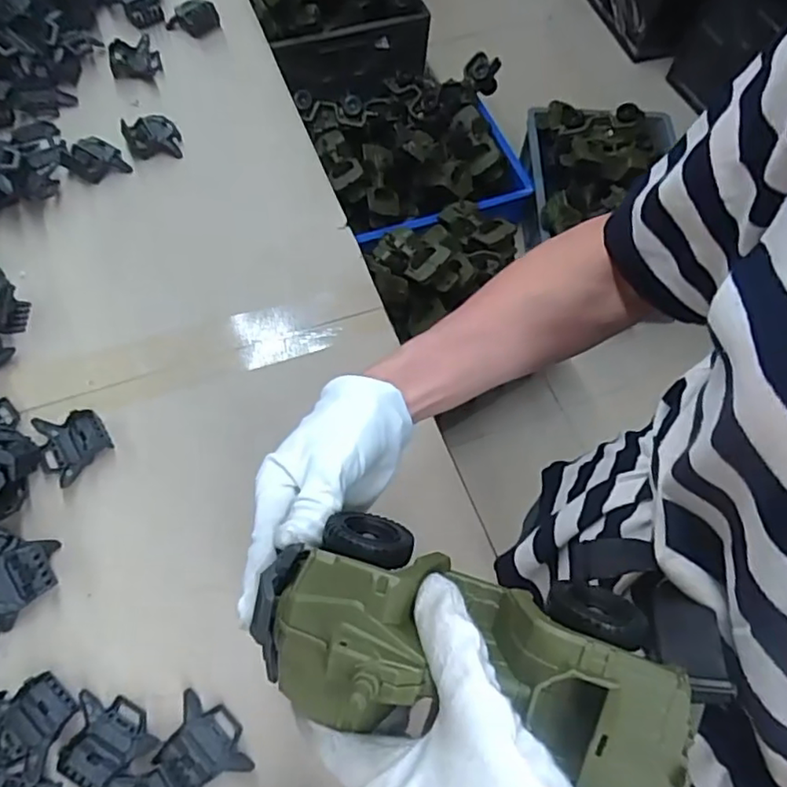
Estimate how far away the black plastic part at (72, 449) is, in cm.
52.6
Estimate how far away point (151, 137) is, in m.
0.673
